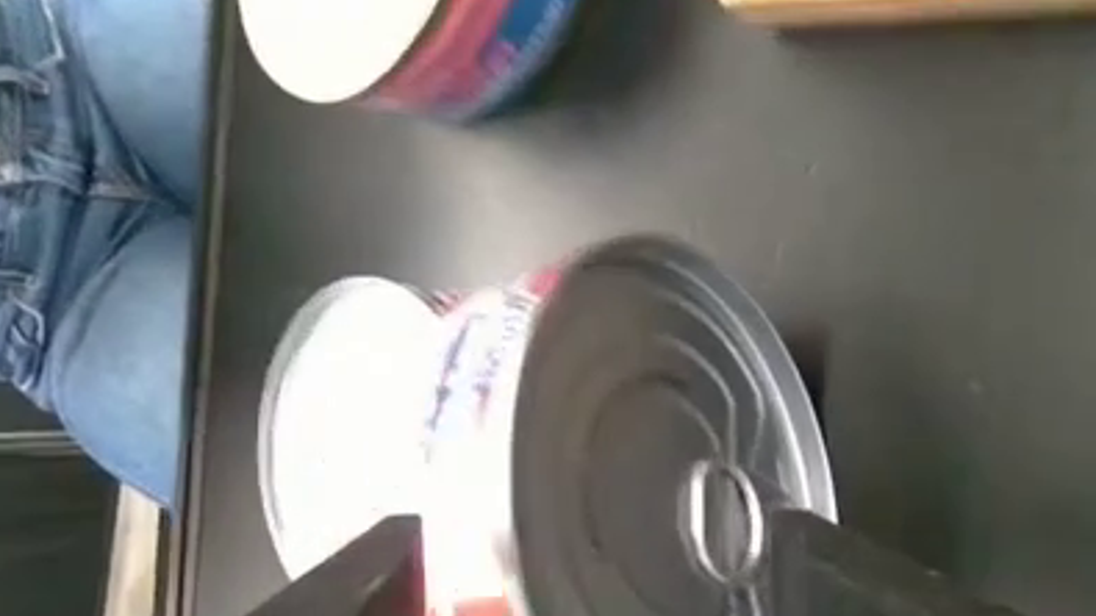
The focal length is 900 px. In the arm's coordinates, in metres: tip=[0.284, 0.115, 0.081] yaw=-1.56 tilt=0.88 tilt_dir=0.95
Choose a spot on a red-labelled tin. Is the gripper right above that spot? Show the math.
Red-labelled tin: pixel (586, 545)
Where the gripper would land: (874, 545)
Offset right in the image: about -0.007 m
Offset up in the image: about 0.001 m
Image right, in the arm's axes = (cos(yaw), sin(yaw)) = (cos(-1.56), sin(-1.56)) = (0.011, -1.000)
Image up, in the arm's axes = (-sin(yaw), cos(yaw)) = (1.000, 0.011)
Move = offset right * image right + offset up * image up = -0.007 * (0.011, -1.000) + 0.001 * (1.000, 0.011) = (0.001, 0.007) m
Target = tip + move = (0.284, 0.115) + (0.001, 0.007) = (0.285, 0.122) m
Length of the move = sqrt(0.001^2 + 0.007^2) = 0.007 m
Lined up (within 0.02 m)? 0.007 < 0.02, so yes
